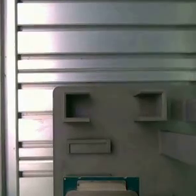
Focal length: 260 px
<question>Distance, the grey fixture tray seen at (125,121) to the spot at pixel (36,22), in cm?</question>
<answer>Estimated: 18.2 cm.</answer>
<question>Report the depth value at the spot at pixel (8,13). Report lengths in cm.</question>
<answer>The camera is 35.4 cm from the spot at pixel (8,13).</answer>
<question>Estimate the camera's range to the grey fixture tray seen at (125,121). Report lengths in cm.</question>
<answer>About 35.0 cm.</answer>
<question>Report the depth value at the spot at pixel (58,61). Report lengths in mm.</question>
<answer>356 mm.</answer>
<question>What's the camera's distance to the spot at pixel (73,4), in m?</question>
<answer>About 0.363 m.</answer>
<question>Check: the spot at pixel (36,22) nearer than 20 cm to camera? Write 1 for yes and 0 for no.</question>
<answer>0</answer>
